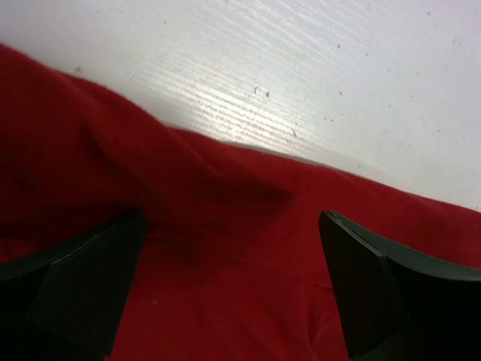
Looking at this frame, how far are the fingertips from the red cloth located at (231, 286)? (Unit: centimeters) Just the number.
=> 6.3
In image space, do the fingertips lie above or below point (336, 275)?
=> above
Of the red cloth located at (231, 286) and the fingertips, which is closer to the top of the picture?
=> the fingertips
